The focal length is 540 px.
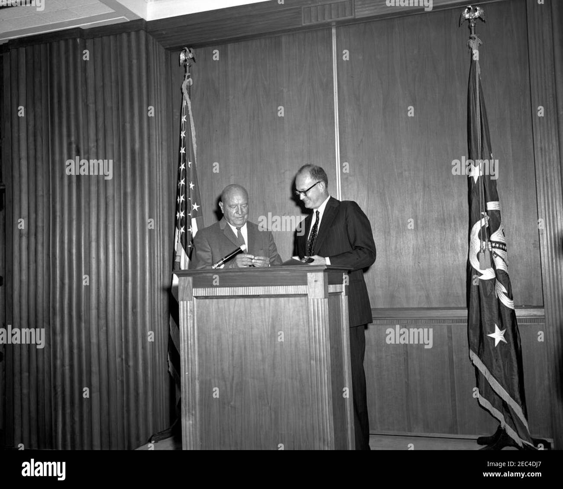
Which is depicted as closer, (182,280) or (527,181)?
(182,280)

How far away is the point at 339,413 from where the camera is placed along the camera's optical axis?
2570mm

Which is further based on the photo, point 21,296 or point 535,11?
point 21,296

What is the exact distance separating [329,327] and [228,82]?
9.46 ft

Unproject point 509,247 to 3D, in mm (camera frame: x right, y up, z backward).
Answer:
(1714, -21, -4027)

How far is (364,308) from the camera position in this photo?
338cm

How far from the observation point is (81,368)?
4473mm

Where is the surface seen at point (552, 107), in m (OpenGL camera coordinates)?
(1.92, 0.97, -3.79)

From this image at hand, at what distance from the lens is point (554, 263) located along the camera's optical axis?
377 centimetres

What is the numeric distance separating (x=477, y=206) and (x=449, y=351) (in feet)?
3.64

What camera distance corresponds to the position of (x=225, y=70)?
467 cm

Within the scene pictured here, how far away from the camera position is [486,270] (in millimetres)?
3854

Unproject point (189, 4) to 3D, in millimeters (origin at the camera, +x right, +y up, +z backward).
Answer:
(-785, 2052, -4570)

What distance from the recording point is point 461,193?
414cm

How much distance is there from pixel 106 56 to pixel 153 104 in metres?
0.60

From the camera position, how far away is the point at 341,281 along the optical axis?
9.41 feet

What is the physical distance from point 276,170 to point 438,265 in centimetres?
153

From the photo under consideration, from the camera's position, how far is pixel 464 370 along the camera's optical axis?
4.00 meters

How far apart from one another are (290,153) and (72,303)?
223cm

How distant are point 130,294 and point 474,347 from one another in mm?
2731
